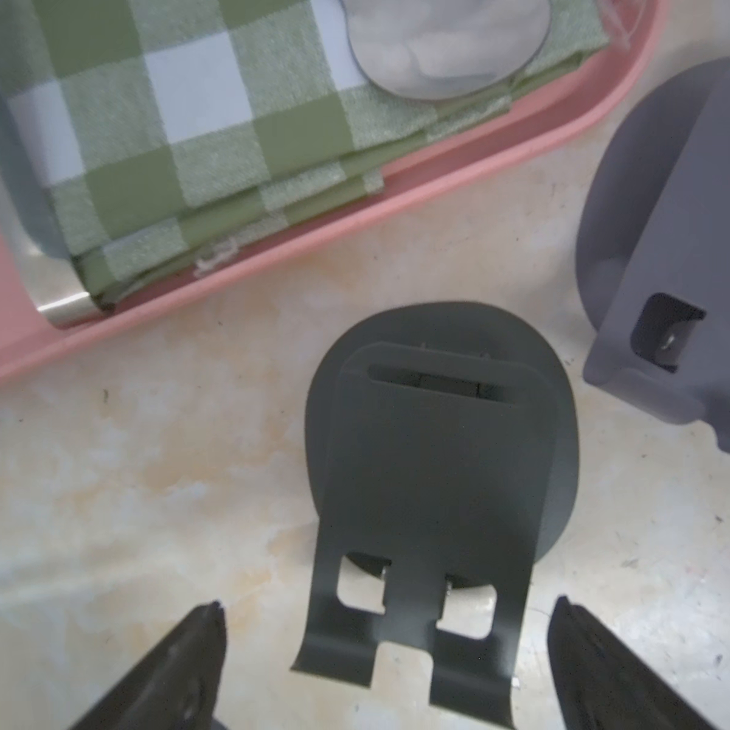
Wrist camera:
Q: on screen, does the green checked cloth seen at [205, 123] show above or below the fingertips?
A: Above.
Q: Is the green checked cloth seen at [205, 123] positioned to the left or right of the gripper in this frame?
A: left
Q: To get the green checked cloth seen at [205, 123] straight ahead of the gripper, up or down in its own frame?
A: Up.
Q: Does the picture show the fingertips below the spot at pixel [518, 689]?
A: No.
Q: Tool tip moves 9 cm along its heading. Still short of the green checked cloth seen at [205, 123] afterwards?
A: No.
